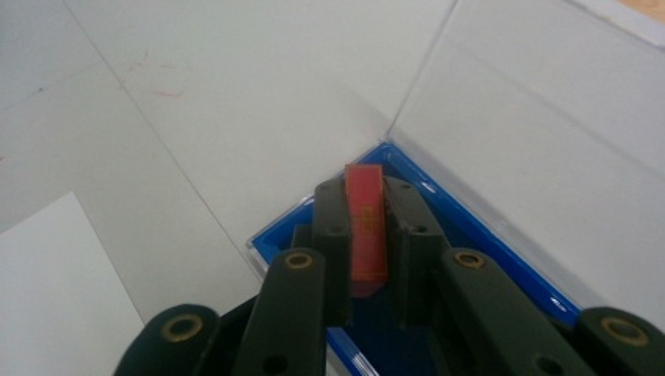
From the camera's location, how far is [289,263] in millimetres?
70

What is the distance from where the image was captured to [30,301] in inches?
6.17

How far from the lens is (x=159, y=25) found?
241mm

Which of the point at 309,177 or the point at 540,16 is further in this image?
the point at 540,16

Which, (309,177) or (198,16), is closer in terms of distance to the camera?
(309,177)

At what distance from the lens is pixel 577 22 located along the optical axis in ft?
0.74

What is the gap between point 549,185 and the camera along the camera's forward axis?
0.571ft

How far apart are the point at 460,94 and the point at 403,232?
0.15m

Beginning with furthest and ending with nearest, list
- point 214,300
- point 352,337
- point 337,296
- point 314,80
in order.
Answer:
point 314,80 > point 214,300 > point 352,337 > point 337,296

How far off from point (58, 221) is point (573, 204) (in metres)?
0.26

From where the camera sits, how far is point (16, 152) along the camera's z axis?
0.641 ft

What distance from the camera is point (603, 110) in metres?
0.19

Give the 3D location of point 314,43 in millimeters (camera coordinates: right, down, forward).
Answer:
(-12, -97, 227)

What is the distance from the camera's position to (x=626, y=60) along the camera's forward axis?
21.0cm

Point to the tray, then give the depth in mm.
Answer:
[502,251], 141 mm

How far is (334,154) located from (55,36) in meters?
0.22

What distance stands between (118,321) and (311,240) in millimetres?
124

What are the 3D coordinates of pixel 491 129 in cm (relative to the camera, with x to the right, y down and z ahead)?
(9.0, -3.3, 19.1)
